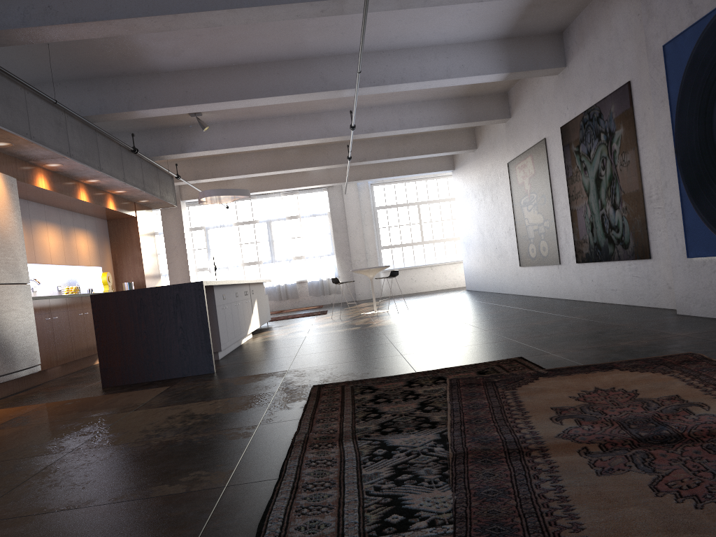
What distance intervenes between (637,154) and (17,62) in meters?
7.67

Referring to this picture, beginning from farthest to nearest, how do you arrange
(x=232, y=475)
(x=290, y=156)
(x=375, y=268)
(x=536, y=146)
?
(x=290, y=156) > (x=375, y=268) > (x=536, y=146) > (x=232, y=475)

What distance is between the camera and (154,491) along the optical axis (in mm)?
2673

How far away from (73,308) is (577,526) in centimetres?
824

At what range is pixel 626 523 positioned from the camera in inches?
68.3

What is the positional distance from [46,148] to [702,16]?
6.93 metres

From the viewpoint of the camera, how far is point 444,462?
2533 millimetres

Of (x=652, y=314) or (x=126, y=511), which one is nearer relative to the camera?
(x=126, y=511)

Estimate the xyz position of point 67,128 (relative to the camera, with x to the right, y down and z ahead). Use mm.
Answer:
(-3981, -1930, 7774)

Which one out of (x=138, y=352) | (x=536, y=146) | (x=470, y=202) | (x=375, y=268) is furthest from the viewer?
(x=470, y=202)

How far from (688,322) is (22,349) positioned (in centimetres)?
692

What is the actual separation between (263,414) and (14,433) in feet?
6.36

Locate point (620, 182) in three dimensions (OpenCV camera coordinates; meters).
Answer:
(2.99, -1.26, 7.84)

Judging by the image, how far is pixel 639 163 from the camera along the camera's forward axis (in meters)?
7.31

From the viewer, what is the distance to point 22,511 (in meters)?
2.63

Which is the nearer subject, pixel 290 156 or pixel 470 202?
pixel 290 156

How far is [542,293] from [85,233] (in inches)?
320

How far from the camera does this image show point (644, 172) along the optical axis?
23.7 ft

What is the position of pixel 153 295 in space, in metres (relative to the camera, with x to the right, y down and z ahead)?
(-2.38, 0.14, 6.37)

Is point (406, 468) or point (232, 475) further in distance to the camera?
point (232, 475)

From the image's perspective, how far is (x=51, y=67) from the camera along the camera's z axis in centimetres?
798

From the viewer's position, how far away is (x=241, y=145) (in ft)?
38.0

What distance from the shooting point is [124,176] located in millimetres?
9772
